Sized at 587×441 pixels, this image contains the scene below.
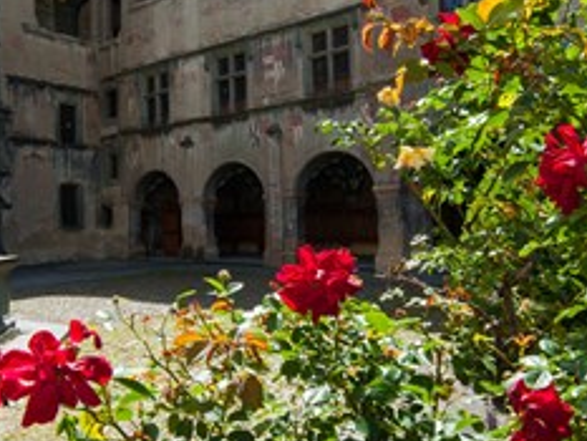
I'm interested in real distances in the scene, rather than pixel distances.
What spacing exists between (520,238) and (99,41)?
64.9 ft

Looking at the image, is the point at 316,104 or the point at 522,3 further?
the point at 316,104

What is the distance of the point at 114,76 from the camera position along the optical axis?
63.3 ft

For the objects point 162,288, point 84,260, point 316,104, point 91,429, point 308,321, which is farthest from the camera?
point 84,260

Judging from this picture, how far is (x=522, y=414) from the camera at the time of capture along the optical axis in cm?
145

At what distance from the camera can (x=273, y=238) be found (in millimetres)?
15558

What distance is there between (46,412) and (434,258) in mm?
1778

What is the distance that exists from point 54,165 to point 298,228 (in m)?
7.96

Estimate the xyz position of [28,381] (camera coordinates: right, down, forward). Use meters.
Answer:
(-0.63, 0.39, 1.45)

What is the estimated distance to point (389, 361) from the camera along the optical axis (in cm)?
185

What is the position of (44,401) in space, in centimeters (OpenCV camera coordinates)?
(-58, 42, 141)

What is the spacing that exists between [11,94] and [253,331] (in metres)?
17.5

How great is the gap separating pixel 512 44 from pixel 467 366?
111 centimetres

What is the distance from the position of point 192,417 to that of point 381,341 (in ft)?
2.07

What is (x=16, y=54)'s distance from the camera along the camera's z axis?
17430 millimetres

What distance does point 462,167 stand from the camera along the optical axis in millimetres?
2767

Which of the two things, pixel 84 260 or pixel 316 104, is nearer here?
pixel 316 104

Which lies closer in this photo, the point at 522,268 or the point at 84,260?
the point at 522,268

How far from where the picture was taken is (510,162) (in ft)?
6.20

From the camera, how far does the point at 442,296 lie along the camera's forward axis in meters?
2.66

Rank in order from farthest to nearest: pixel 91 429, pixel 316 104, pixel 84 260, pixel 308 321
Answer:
pixel 84 260 → pixel 316 104 → pixel 308 321 → pixel 91 429

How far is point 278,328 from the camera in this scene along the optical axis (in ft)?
6.17

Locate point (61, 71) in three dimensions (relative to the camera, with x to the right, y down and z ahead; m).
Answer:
(-6.99, -4.42, 18.71)
